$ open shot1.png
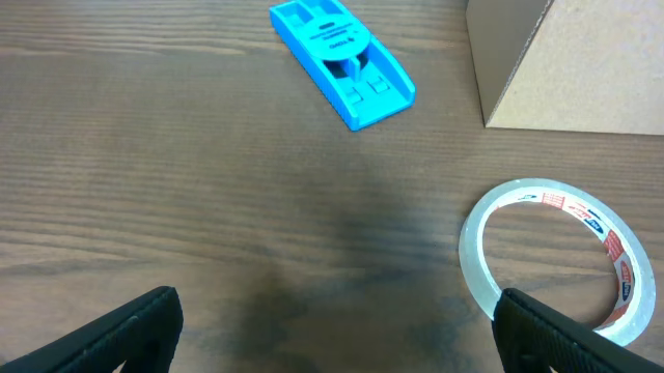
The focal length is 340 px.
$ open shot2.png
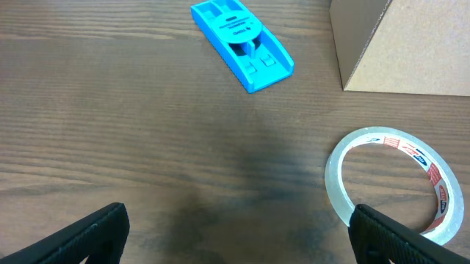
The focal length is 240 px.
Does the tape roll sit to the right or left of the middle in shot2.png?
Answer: right
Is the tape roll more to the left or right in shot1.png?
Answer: right
